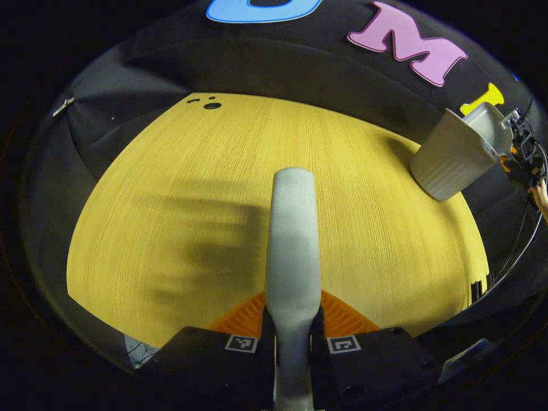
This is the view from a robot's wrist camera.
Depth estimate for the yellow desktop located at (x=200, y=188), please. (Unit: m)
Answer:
Approximately 0.266 metres.
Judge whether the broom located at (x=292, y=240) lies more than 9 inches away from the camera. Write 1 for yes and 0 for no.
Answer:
0
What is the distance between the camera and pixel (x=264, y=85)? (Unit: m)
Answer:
Approximately 0.455 metres.
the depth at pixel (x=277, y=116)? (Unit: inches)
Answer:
Approximately 16.7 inches.
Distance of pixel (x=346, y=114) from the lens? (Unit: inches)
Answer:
Approximately 20.3 inches.
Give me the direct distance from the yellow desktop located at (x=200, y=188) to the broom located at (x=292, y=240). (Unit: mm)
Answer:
Approximately 203 millimetres.
